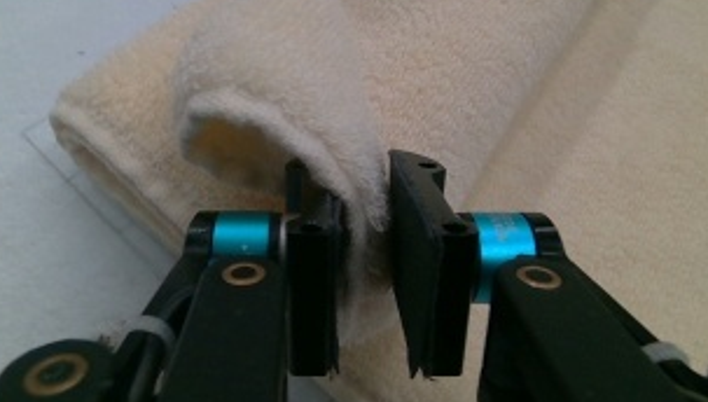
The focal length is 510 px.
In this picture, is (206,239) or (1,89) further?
(1,89)

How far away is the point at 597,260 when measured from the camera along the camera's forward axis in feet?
0.516

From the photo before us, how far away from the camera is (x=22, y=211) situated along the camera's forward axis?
0.133 metres

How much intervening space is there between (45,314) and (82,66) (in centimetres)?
8.4

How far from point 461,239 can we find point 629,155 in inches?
5.22

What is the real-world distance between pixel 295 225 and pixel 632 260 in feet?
0.402

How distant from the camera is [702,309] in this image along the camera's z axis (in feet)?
0.509

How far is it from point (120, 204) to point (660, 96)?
194mm

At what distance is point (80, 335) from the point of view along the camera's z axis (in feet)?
0.395

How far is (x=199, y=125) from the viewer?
100mm

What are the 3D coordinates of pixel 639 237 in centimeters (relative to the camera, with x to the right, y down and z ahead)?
(8.7, 1.1, 16.4)

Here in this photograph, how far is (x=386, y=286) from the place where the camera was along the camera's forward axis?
0.330ft

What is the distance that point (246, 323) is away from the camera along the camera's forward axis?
2.33 inches

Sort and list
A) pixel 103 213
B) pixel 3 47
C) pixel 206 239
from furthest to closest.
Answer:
pixel 3 47 > pixel 103 213 > pixel 206 239

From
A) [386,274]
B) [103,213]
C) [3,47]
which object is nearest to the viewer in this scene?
[386,274]

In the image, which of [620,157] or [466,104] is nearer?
[466,104]

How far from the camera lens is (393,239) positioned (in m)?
0.097

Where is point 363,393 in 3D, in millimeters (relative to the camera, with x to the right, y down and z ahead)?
(2, 46, 126)

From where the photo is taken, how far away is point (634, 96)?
0.196 meters

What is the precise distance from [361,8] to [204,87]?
6.1 cm

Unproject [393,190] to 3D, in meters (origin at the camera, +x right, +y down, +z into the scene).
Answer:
(0.007, -0.002, 0.097)

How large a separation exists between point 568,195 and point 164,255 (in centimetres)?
12.5
